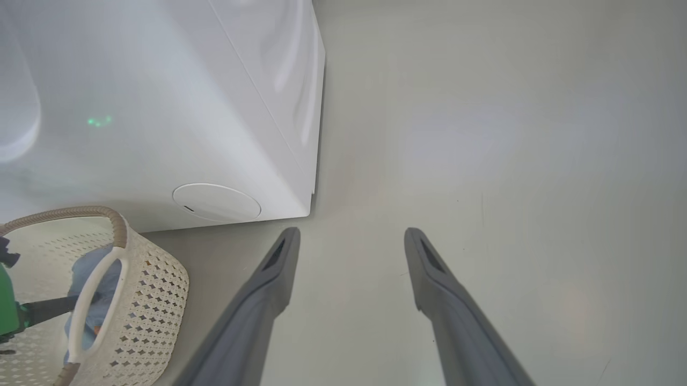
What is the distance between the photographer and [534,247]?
307mm

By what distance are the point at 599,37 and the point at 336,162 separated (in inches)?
21.05

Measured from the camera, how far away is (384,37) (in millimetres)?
587

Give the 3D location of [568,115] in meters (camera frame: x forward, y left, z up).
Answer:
(0.385, -0.342, 0.117)

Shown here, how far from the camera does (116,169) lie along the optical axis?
0.27 metres

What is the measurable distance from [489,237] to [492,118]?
202 mm

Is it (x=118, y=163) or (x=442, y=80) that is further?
(x=442, y=80)

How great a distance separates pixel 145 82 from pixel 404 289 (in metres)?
0.32

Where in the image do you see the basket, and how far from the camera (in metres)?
[155, 301], 0.303 metres

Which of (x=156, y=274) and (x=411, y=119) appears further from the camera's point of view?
(x=411, y=119)

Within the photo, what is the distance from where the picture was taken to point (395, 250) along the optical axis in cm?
34.3

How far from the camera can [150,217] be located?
380mm

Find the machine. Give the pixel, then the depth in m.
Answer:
(161, 107), 0.203 m

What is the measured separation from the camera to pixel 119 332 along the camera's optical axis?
0.832 ft

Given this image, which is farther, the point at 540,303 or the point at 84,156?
the point at 540,303

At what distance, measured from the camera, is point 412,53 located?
53.9 centimetres

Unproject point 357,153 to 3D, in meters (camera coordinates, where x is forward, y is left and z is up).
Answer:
(0.438, -0.023, 0.065)

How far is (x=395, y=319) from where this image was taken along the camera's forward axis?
30.3 cm

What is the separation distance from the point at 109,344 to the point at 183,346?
0.384ft
